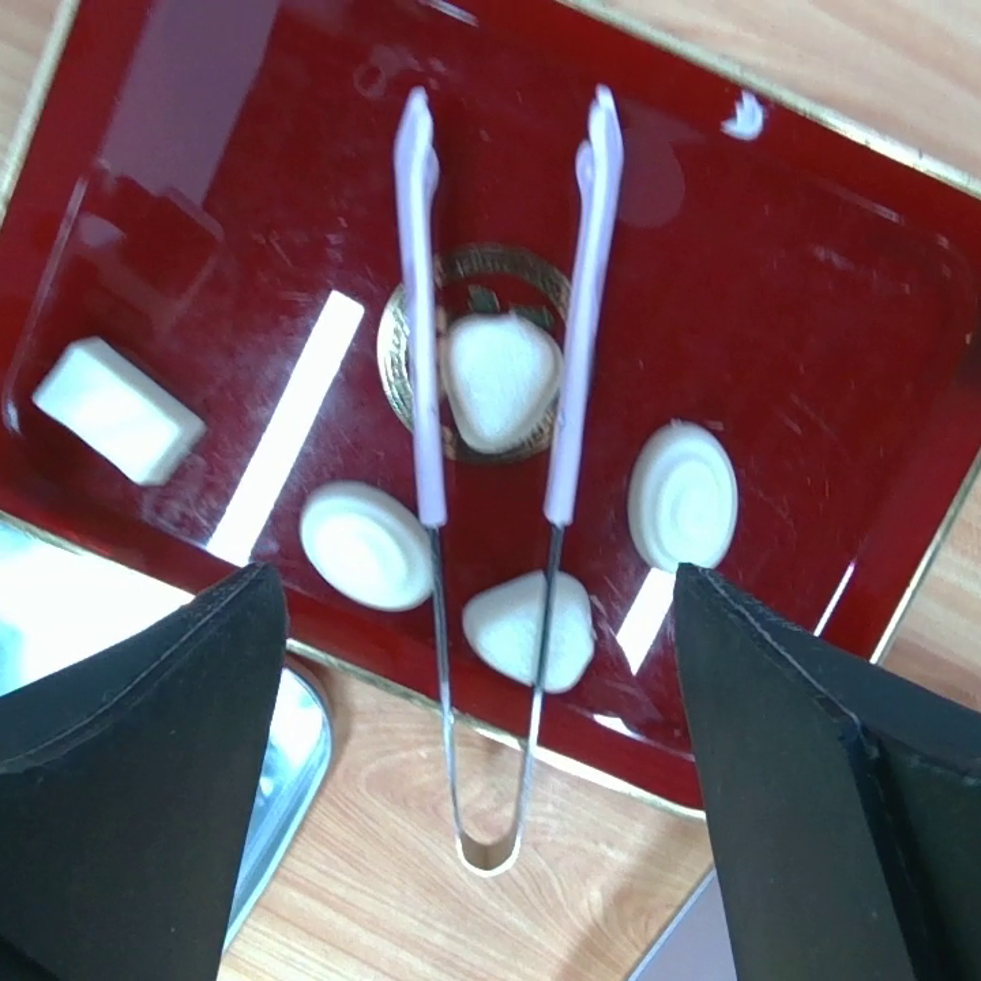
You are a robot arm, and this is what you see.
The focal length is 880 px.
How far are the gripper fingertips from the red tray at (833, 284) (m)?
0.134
